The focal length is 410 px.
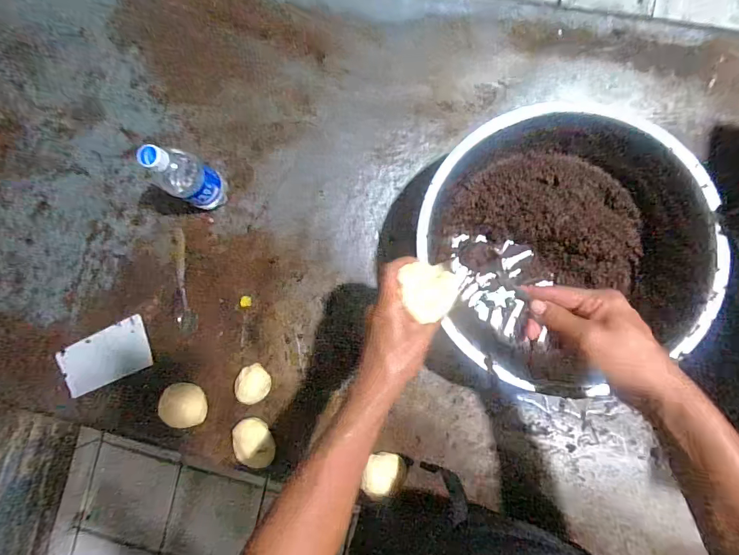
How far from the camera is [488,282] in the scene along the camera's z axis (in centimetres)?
61.7

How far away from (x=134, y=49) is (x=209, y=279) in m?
0.40

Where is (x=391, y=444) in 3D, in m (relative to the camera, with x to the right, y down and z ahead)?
(0.033, 0.247, 0.609)

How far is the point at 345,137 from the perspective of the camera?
0.65 metres

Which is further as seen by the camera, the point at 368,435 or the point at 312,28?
the point at 312,28

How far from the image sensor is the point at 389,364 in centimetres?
41.6

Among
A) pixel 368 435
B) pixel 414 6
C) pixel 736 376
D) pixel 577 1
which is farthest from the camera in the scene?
pixel 577 1

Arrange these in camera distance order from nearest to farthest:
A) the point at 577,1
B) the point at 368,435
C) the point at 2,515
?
the point at 368,435 → the point at 2,515 → the point at 577,1

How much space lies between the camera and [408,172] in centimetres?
64.4

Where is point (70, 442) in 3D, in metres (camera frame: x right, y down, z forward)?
(-0.941, 0.520, 1.293)

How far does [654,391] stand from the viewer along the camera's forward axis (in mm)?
346

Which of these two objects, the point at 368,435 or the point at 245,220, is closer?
the point at 368,435

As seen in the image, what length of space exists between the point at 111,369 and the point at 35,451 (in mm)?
844

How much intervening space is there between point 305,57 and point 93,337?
56.9cm

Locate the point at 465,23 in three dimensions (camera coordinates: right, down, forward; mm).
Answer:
(151, -402, 649)

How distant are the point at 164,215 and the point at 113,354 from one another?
24.1cm

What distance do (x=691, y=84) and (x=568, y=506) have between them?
0.64 m

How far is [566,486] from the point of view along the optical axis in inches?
23.05

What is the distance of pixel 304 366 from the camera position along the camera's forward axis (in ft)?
2.09

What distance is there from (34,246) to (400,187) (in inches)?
24.20

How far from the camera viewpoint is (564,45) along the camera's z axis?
63.5cm

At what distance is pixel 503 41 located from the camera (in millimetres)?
647
